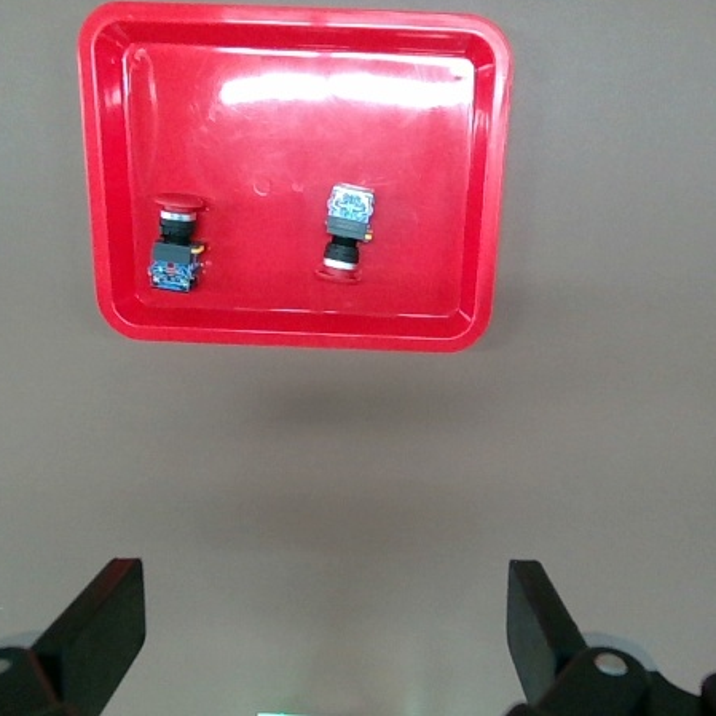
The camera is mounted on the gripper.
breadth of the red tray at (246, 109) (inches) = 13.0
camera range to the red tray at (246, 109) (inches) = 19.8
